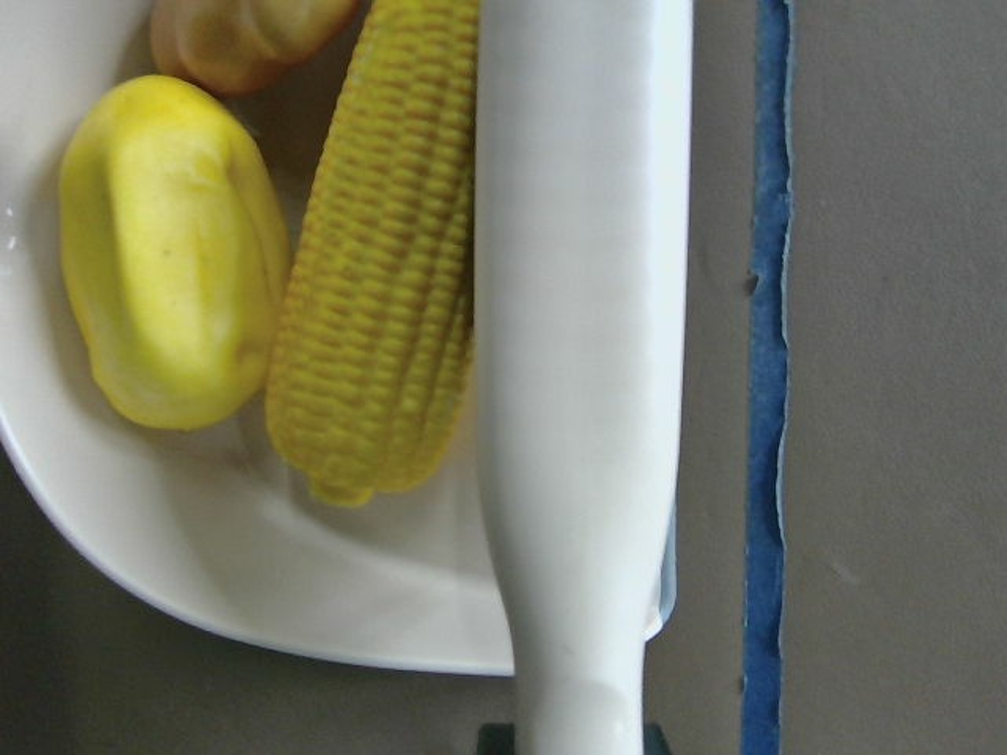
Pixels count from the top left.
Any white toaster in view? no
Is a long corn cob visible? yes
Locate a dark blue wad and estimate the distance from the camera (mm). not in this picture
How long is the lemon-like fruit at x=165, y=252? 88mm
